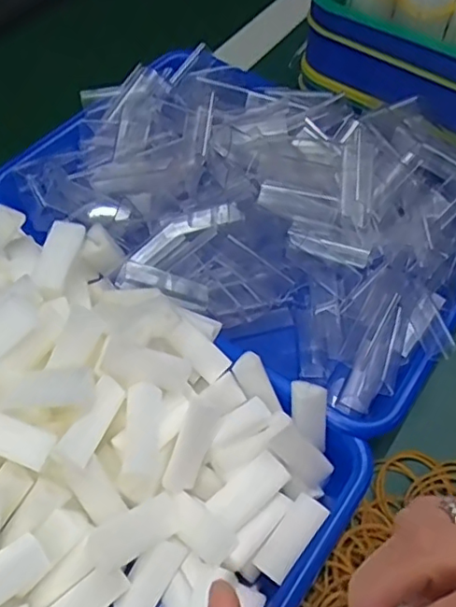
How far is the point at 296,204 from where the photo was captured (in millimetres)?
383

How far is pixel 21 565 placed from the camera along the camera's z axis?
26.2 centimetres

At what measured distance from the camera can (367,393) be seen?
35.3 cm

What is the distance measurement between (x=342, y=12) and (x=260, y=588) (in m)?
0.398

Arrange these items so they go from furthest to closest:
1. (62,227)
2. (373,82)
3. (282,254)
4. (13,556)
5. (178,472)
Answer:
(373,82) → (282,254) → (62,227) → (178,472) → (13,556)

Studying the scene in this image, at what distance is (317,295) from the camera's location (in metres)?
0.393

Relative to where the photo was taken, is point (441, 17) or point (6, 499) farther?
point (441, 17)

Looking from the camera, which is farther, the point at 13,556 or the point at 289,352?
the point at 289,352

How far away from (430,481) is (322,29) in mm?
341

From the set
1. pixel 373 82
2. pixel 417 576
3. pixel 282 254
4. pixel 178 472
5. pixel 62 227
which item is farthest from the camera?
pixel 373 82

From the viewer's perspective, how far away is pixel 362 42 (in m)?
0.443

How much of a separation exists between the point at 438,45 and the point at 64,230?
0.287 meters

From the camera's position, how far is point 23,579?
0.261m

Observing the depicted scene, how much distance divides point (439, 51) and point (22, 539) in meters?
0.401

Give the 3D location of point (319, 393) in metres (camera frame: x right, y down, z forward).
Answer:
(0.050, 0.049, 0.318)

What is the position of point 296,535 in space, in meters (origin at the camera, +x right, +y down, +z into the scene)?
(0.036, 0.122, 0.302)

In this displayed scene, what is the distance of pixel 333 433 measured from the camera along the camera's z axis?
335 mm

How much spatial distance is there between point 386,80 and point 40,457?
364mm

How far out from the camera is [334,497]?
33.1 cm

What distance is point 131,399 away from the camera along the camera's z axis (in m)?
0.295

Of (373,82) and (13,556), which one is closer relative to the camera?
(13,556)

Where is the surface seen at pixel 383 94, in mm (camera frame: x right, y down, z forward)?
(121, -162, 459)

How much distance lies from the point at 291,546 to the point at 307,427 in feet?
0.207
